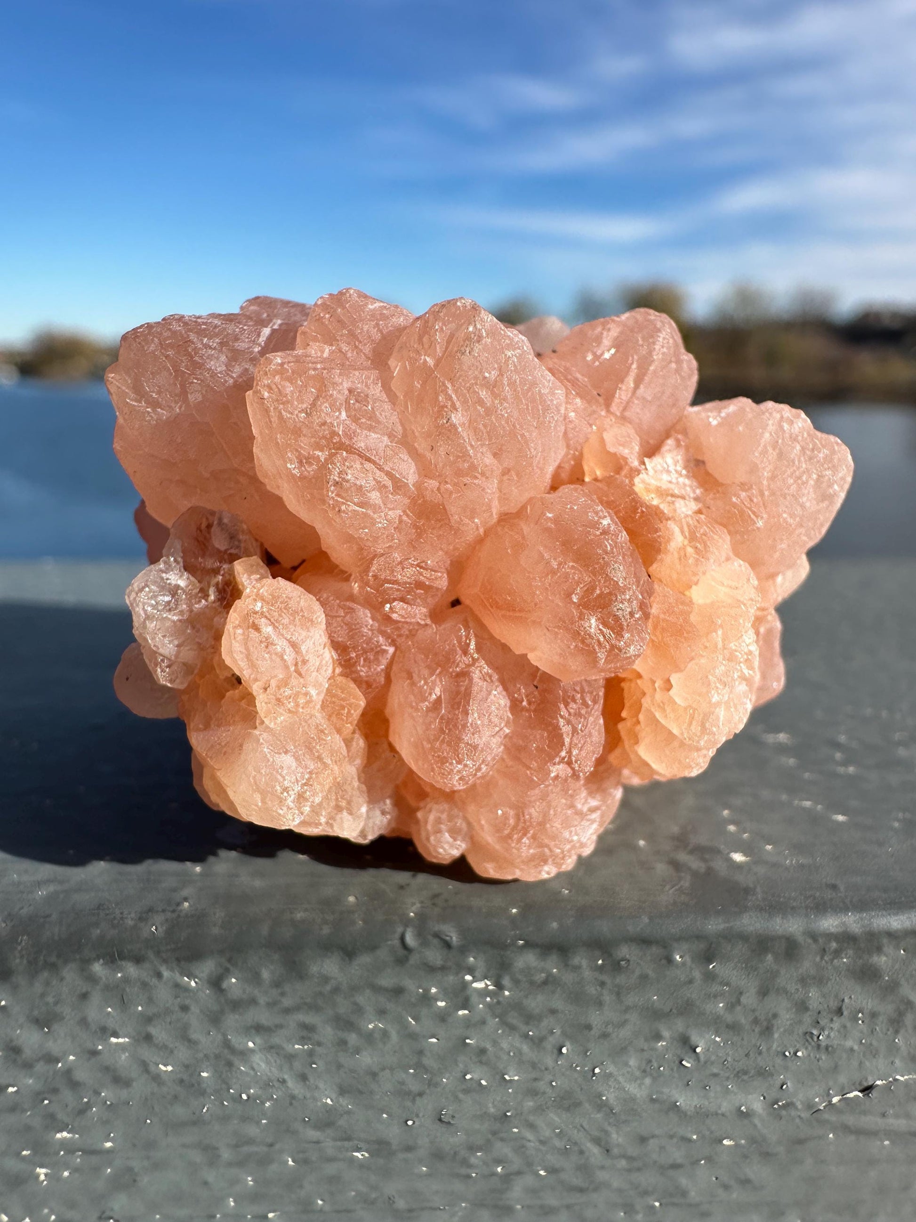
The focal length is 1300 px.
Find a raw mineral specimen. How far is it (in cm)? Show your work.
Pixel: (456, 563)
Edges: (144, 539), (791, 588)
Span in the image = sqrt((791 - 144)^2 + (588 - 539)^2) = 649 px
Real span: about 5.7 cm
Distance = focal length * real span / span in the image = 1300 * 5.7 / 649 = 11.4 cm
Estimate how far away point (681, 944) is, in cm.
11.6
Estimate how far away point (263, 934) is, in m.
0.11
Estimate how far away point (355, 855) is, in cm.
12.5
